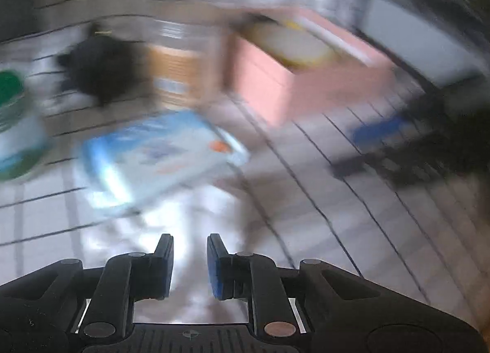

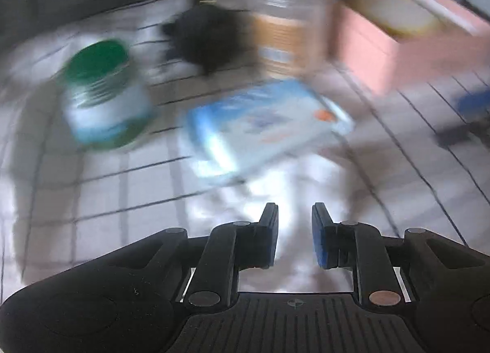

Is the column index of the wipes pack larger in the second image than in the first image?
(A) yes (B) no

(A) yes

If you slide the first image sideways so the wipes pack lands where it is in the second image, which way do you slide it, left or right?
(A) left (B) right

(B) right

